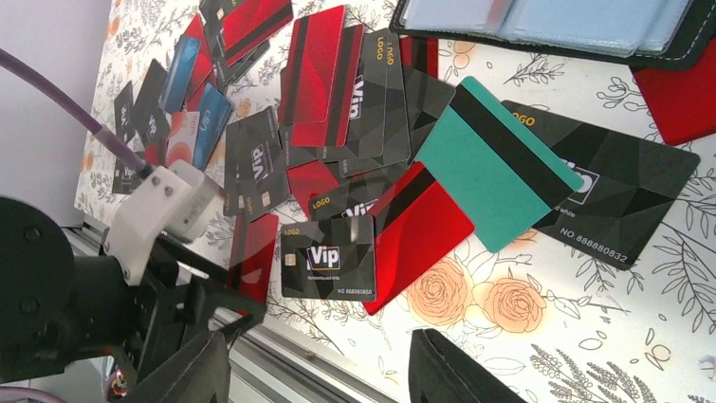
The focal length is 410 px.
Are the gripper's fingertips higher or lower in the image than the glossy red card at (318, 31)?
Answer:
lower
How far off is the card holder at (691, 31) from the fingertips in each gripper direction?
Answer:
0.145 m to the right, then 0.066 m up, then 0.108 m forward
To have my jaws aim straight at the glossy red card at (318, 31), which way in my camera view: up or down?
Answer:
up
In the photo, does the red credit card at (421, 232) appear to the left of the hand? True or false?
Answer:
false
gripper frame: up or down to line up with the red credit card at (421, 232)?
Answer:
down
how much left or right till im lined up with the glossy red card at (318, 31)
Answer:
0.007 m to the left
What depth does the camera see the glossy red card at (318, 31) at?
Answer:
about 0.308 m
